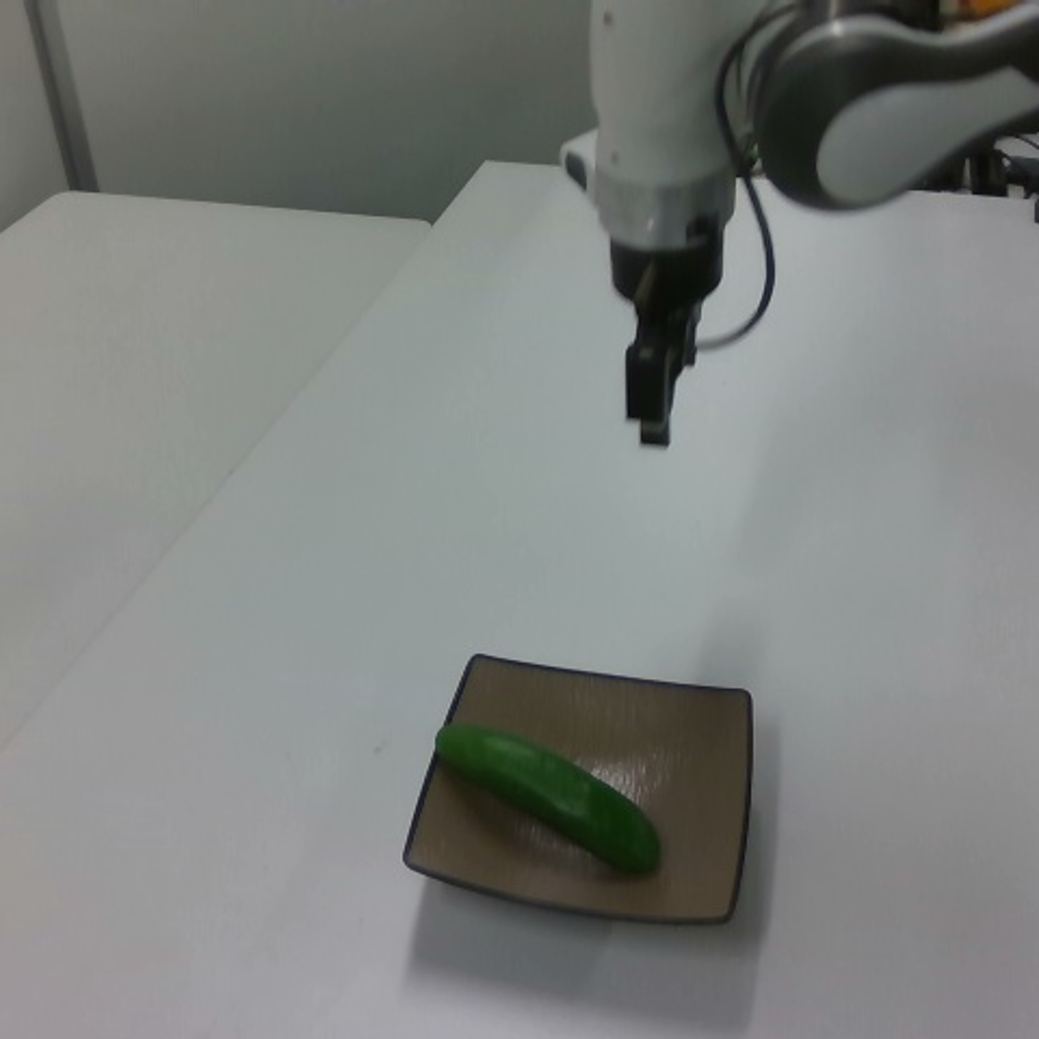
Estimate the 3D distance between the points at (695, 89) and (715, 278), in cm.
15.2
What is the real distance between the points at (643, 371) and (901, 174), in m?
0.222
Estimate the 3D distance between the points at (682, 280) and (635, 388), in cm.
7.9
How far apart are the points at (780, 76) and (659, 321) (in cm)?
21.0
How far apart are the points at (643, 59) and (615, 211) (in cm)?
11.0
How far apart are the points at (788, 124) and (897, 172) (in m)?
0.065
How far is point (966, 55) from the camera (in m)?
0.689
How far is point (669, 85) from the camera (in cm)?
76.1
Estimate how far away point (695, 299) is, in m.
0.883
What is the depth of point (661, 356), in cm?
87.9
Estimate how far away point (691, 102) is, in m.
0.770
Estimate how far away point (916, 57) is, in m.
0.687
